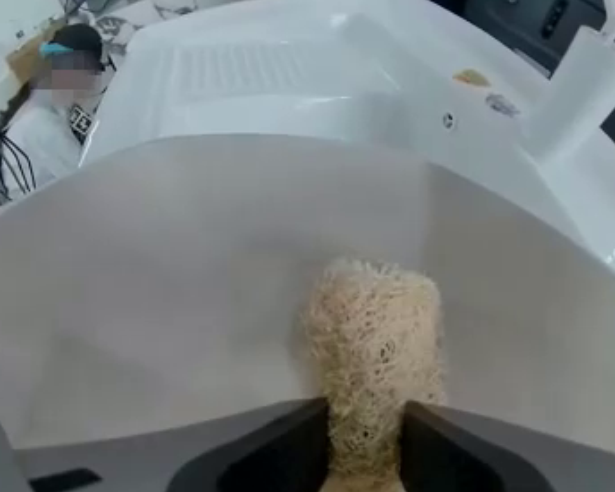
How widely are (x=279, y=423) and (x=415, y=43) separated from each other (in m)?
0.42

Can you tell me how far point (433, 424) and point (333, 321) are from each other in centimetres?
5.0

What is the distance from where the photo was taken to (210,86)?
0.31 meters

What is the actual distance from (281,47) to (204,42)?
0.12 metres

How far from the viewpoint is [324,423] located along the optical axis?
0.09m

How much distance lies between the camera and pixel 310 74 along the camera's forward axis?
34.0 centimetres

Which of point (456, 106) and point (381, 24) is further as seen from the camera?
point (381, 24)

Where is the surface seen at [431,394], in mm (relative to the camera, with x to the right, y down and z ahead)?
(45, 56, 85)

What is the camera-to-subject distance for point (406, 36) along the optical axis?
0.31 metres

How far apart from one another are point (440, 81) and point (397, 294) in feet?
0.94

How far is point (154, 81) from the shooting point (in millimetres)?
286

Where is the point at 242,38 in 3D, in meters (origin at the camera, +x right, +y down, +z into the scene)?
(-0.116, -0.324, 0.381)

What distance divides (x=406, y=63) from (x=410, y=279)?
1.107 ft

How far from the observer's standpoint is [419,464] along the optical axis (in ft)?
0.22

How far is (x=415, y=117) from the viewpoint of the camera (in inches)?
12.22

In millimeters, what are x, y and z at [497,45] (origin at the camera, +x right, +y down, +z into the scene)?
(229, -273, 254)

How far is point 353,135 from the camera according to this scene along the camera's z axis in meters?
0.35

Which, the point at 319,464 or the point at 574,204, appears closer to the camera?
the point at 319,464

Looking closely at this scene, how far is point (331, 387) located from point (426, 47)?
398 millimetres

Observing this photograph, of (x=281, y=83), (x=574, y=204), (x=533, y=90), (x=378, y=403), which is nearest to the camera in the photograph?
(x=378, y=403)

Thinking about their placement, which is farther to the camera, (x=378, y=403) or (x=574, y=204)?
(x=574, y=204)

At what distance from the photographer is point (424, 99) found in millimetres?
289

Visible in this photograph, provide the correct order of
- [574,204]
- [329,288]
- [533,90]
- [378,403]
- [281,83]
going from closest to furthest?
1. [378,403]
2. [329,288]
3. [574,204]
4. [533,90]
5. [281,83]
